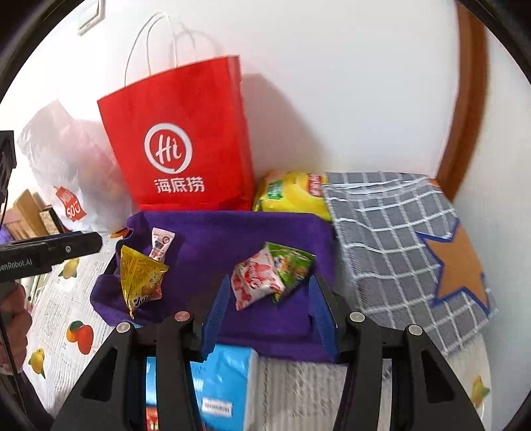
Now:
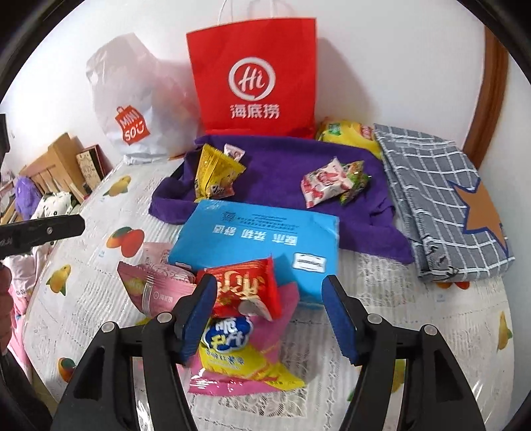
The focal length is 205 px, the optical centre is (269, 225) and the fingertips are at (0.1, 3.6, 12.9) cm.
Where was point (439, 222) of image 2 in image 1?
[400, 309]
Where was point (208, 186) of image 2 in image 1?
[129, 300]
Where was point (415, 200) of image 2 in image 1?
[370, 284]
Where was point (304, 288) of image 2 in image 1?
[215, 428]
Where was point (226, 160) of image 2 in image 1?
[145, 263]
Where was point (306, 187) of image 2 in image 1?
[236, 282]
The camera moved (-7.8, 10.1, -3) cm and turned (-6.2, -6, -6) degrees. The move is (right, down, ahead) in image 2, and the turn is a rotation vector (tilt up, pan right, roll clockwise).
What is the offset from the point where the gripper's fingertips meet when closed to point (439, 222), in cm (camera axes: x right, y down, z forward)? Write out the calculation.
In image 1: (400, 309)
Lens distortion: too large to triangulate
Estimated depth ≈ 21.5 cm
Right of the camera ≈ 24.1 cm
Down from the camera ≈ -0.4 cm
Offset = (right, down, depth) - fingertips = (24.1, -0.4, 21.5) - (0.1, 3.6, 12.9) = (24.0, -4.0, 8.6) cm
Is that point where the fingertips would close? no
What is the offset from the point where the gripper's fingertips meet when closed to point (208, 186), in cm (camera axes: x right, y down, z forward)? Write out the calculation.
In image 1: (129, 300)
Lens distortion: too large to triangulate
Estimated depth ≈ 24.9 cm
Right of the camera ≈ -7.7 cm
Down from the camera ≈ -4.9 cm
Offset = (right, down, depth) - fingertips = (-7.7, -4.9, 24.9) - (0.1, 3.6, 12.9) = (-7.8, -8.5, 12.0) cm
Is that point where the fingertips would close? no
